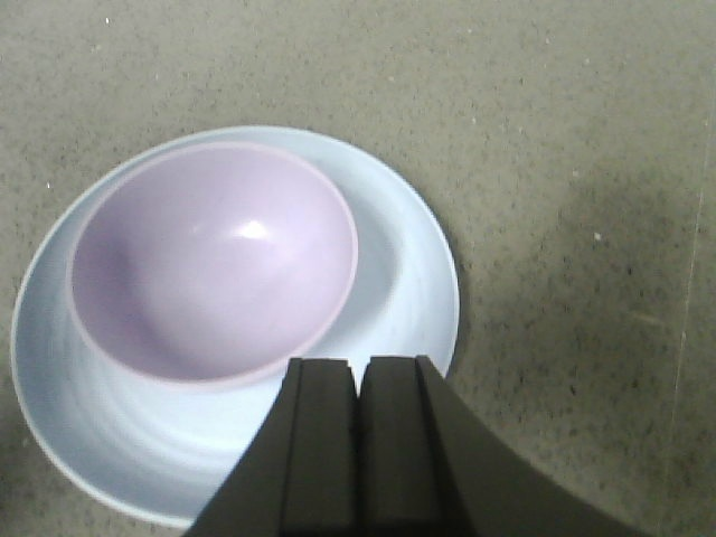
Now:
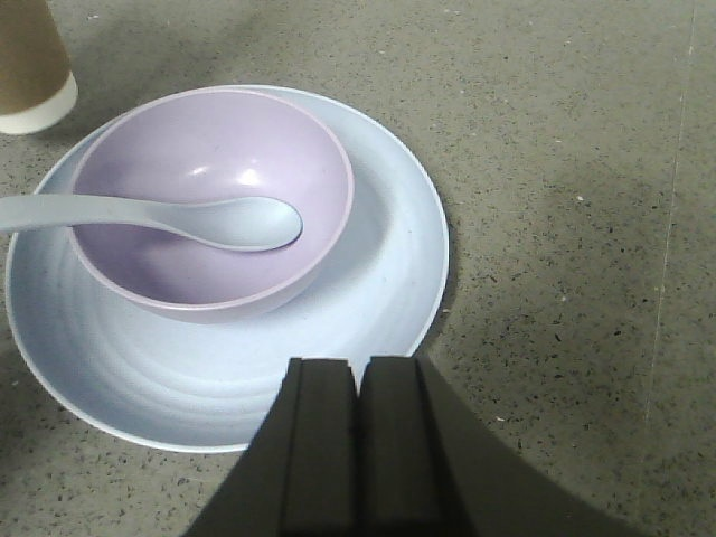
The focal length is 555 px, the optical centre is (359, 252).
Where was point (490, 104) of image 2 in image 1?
[504, 133]
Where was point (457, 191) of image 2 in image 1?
[468, 232]
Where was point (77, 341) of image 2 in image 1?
[84, 405]
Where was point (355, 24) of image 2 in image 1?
[363, 47]
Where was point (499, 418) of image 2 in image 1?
hidden
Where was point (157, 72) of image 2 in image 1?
[162, 107]
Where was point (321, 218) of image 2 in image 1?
[327, 271]
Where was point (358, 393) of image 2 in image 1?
on the gripper
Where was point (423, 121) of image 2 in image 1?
[434, 154]
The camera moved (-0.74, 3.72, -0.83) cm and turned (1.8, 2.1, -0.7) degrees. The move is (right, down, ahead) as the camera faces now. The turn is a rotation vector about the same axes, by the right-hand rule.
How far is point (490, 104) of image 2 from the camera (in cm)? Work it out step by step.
Same point in image 1: (504, 133)
Lens distortion: small
With the camera's turn undone = (504, 133) rotated by (-1.8, -2.1, 0.7) degrees = (483, 154)
Disparity in y = 154 - 104 = 50 px
Pixels from centre = 154 - 252 = -98 px
Depth = (focal length * move down - pixels from centre * move ahead) / disparity = (555 * 3.72 - (-98) * (-0.83)) / 50 = (2064.6 - 81.34) / 50 = 1983.26 / 50 = 39.7 cm
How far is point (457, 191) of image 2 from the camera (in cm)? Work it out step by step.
Same point in image 1: (468, 232)
Lens distortion: small
With the camera's turn undone = (468, 232) rotated by (-1.8, -2.1, 0.7) degrees = (447, 251)
Disparity in y = 251 - 191 = 60 px
Pixels from centre = 251 - 252 = -1 px
Depth = (focal length * move down - pixels from centre * move ahead) / disparity = (555 * 3.72 - (-1) * (-0.83)) / 60 = (2064.6 - 0.83) / 60 = 2063.77 / 60 = 34.4 cm
